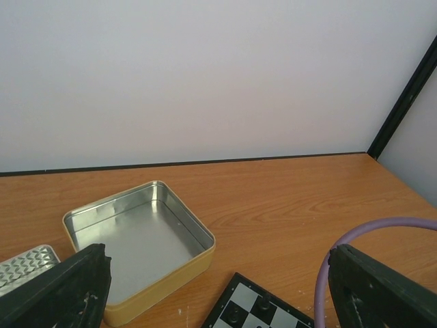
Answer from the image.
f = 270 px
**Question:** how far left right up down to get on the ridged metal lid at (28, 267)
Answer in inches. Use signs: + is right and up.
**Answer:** [-10.8, -8.7]

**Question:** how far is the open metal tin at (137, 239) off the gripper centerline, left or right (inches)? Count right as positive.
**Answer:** -5.6

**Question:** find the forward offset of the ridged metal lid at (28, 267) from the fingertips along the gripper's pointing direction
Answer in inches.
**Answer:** 8.1

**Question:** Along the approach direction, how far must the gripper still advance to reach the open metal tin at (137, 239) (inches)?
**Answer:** 11.6

